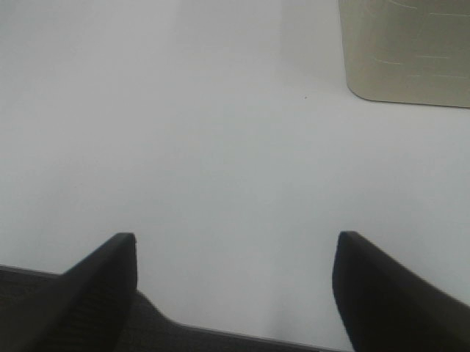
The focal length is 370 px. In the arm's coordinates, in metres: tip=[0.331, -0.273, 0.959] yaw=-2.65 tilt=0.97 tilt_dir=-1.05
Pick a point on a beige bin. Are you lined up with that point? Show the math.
Beige bin: pixel (407, 47)
Going straight down, the gripper lands: below the image
Error right in the image ≈ 0.175 m
Error up in the image ≈ 0.269 m
Image right, in the arm's axes = (cos(yaw), sin(yaw)) = (cos(-2.65), sin(-2.65)) = (-0.882, -0.472)
Image up, in the arm's axes = (-sin(yaw), cos(yaw)) = (0.472, -0.882)
Move = error right × image right + error up × image up = 0.175 × (-0.882, -0.472) + 0.269 × (0.472, -0.882) = (-0.027, -0.320) m
Target = tip + move = (0.331, -0.273) + (-0.027, -0.320) = (0.304, -0.593) m
Distance to move = √((-0.027)² + (-0.320)²) = 0.321 m
Lined up (within 0.02 m)? 0.321 ≥ 0.02, so no
